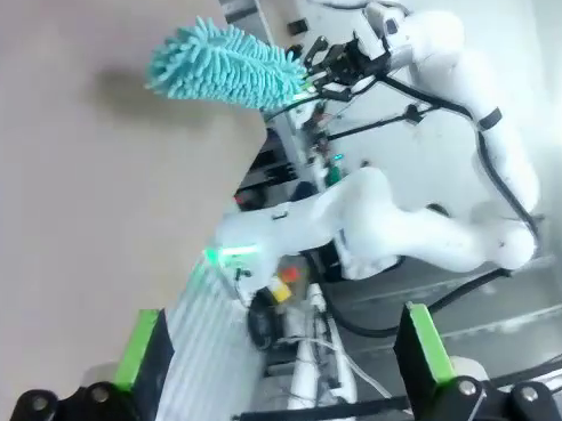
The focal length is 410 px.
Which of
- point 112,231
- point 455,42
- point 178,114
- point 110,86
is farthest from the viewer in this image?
point 455,42

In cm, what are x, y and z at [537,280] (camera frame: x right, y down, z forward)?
(231.7, 63.4, 322.4)

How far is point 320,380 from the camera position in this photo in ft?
3.513

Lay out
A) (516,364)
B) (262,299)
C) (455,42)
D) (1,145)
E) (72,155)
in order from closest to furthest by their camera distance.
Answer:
(1,145) < (72,155) < (455,42) < (262,299) < (516,364)

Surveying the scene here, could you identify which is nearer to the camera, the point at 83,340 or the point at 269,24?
the point at 83,340

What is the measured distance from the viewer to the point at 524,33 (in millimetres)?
2611

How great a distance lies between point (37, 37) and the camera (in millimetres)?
336

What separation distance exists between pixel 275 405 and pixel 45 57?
2.858 feet

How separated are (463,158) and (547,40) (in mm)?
1196

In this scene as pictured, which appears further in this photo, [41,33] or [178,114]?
[178,114]

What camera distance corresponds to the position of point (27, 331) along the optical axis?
0.272 meters

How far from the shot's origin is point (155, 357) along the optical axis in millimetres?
118

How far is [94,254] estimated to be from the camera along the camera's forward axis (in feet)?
1.211

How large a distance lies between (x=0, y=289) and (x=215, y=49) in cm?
32.3

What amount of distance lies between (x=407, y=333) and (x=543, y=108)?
3.577 metres

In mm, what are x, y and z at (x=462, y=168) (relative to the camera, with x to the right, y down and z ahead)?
(1469, -340, 3142)

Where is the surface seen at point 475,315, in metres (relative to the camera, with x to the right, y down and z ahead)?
(1.650, 0.893, 3.182)

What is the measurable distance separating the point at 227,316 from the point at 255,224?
21.7cm

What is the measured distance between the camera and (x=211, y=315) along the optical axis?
831mm

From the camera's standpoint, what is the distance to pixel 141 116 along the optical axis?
49.4cm

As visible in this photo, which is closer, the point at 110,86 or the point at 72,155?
the point at 72,155

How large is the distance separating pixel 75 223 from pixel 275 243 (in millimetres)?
565

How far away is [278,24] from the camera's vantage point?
6.012 ft
